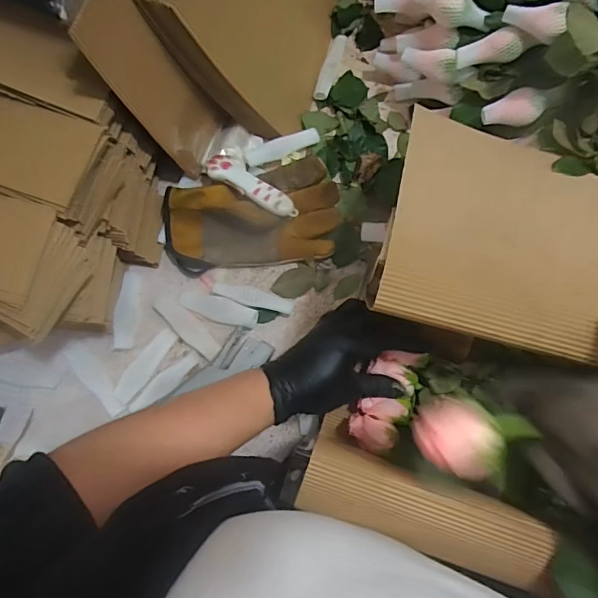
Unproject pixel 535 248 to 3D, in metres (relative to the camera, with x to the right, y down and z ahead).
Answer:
(0.173, -0.037, 0.340)

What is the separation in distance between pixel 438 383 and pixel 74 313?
0.34 metres

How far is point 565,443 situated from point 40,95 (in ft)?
1.61

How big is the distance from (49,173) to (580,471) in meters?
0.47

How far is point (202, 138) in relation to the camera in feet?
1.87

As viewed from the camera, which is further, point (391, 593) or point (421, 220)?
point (421, 220)

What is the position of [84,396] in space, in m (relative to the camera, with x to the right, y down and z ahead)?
(-0.232, 0.106, 0.505)

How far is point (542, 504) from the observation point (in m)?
0.31

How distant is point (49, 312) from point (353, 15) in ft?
1.63

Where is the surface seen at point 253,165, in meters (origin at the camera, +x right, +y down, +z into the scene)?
(-0.052, -0.154, 0.537)

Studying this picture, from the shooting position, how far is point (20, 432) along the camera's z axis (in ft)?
1.65

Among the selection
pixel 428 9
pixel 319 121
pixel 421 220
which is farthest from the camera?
pixel 319 121

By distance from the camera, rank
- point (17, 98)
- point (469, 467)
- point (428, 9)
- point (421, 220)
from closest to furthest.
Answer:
point (469, 467), point (421, 220), point (17, 98), point (428, 9)

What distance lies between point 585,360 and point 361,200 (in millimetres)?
302

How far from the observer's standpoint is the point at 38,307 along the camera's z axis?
0.40 meters

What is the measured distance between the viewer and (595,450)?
0.25 meters

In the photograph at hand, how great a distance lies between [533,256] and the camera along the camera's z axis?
13.17 inches

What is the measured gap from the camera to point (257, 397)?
36.5 centimetres

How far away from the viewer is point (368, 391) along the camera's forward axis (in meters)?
0.41

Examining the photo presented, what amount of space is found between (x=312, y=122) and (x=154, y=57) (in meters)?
0.20

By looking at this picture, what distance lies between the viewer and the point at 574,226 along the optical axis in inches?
14.24

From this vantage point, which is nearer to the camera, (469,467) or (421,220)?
(469,467)
